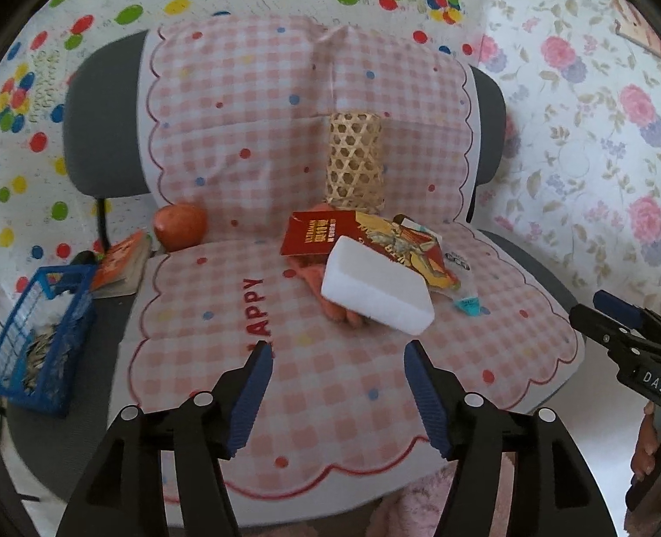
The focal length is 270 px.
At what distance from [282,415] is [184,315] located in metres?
0.145

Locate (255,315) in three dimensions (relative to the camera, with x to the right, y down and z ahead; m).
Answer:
(-0.072, 0.044, 0.248)

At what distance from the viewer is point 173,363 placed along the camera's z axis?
195 mm

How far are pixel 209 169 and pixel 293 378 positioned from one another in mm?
294

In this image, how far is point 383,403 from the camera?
18.6 centimetres

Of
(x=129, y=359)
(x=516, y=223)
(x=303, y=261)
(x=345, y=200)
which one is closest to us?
(x=129, y=359)

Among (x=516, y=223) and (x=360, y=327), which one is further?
(x=516, y=223)

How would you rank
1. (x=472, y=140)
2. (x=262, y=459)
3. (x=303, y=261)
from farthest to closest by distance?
(x=472, y=140) → (x=303, y=261) → (x=262, y=459)

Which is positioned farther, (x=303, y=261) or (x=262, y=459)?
(x=303, y=261)

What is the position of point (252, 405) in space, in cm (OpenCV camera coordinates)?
(-2.7, 4.7, 8.1)

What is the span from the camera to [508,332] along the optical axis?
266mm

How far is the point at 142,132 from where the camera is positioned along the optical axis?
0.874ft

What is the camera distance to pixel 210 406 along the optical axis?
0.066m

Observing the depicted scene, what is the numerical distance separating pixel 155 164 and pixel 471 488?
1.397 feet

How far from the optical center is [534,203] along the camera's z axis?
54.9 cm

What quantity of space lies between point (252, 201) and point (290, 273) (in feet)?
0.482

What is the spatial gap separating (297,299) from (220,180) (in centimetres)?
21.3

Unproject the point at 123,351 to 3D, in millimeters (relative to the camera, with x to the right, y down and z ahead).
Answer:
(-200, 77, 193)

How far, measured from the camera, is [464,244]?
43.6cm

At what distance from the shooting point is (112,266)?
0.260m

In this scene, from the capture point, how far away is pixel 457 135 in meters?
0.411

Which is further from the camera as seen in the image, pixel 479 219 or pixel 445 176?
pixel 479 219

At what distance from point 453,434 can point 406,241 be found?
273mm
